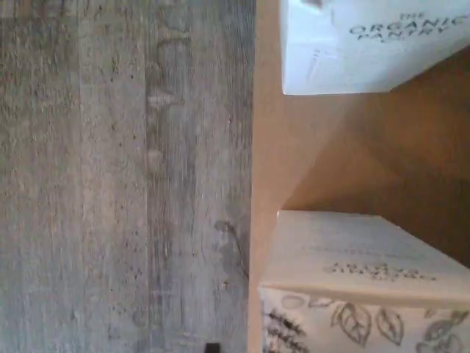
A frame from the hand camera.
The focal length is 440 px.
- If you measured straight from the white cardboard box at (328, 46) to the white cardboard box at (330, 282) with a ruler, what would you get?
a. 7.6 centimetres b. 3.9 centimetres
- a
